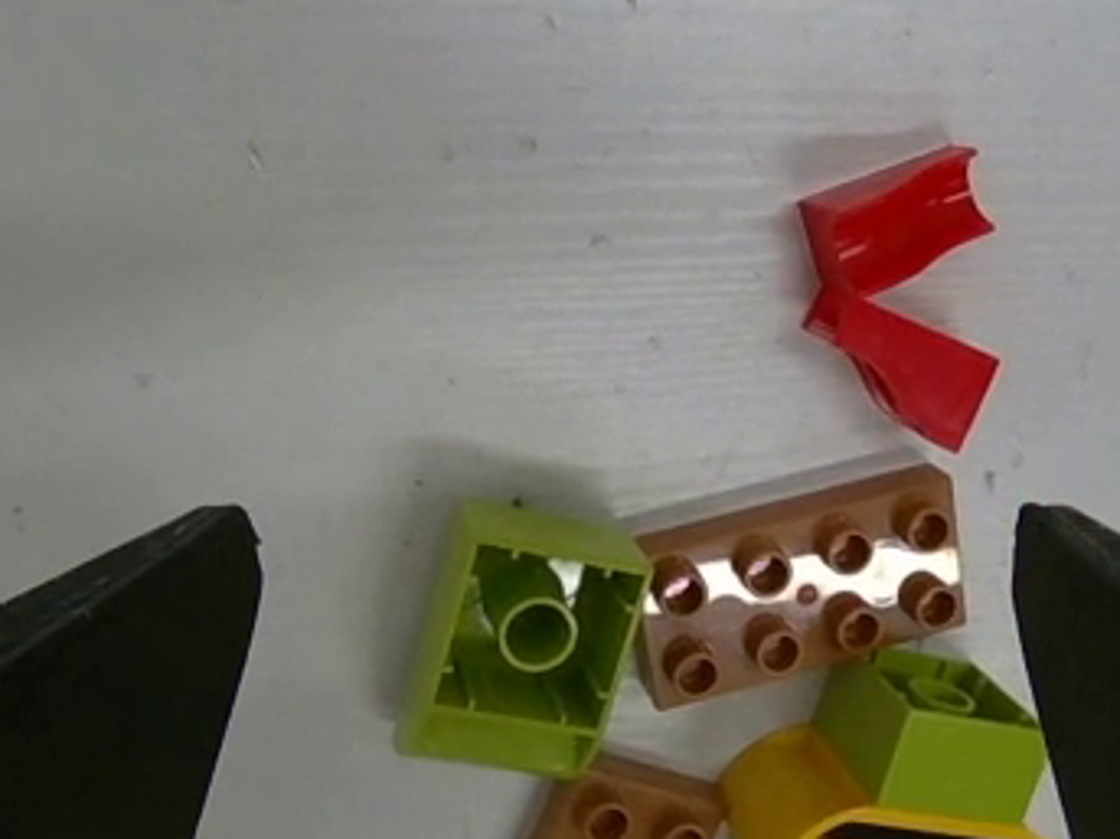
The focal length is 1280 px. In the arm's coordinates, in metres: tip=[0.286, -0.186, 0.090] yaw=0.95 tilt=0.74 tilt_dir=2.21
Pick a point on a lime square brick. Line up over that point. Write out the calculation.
Lime square brick: at (540, 592)
Going straight down, the gripper lands at: (522, 405)
Offset right in the picture ≈ -0.001 m
Offset up in the picture ≈ -0.028 m
Picture right, in the arm's axes = (cos(yaw), sin(yaw)) = (cos(0.95), sin(0.95)) = (0.582, 0.813)
Picture up, in the arm's axes = (-sin(yaw), cos(yaw)) = (-0.813, 0.582)
Move = offset right · picture right + offset up · picture up = -0.001 · (0.582, 0.813) + (-0.028) · (-0.813, 0.582) = (0.022, -0.017) m
Target = tip + move = (0.286, -0.186) + (0.022, -0.017) = (0.308, -0.203) m
Distance to move = √(0.022² + (-0.017)²) = 0.028 m
Already lined up (within 0.02 m)? 0.028 ≥ 0.02, so no
